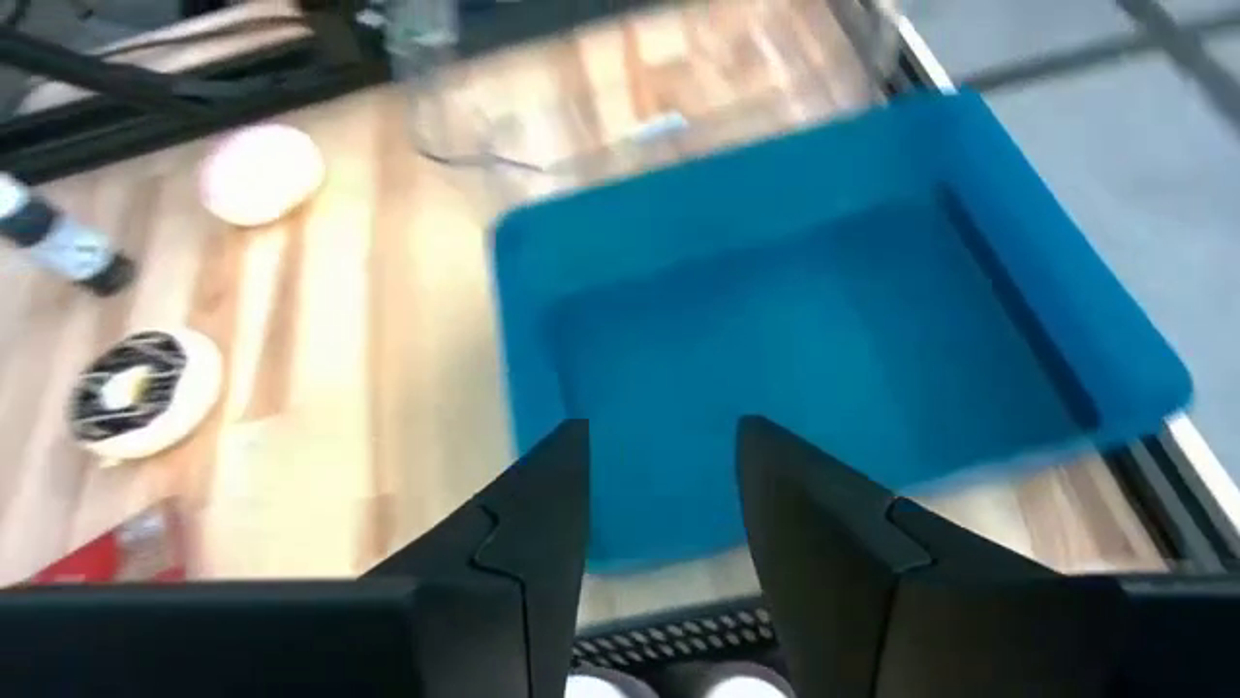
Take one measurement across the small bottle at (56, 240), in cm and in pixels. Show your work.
Real size ≈ 3.5 cm
Edges: (42, 264), (71, 218)
Size in the image = √((71 − 42)² + (264 − 218)²) = 54 px
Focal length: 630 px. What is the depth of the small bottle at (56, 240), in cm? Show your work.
Distance = focal length × real size ÷ size in the image = 630 × 3.5 ÷ 54 = 40.8 cm
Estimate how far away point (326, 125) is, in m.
0.499
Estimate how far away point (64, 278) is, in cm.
46.7
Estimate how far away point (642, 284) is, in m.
0.369
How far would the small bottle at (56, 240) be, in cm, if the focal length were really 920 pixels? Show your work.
Distance = focal length × real size ÷ size in the image = 920 × 3.5 ÷ 54 = 59.6 cm
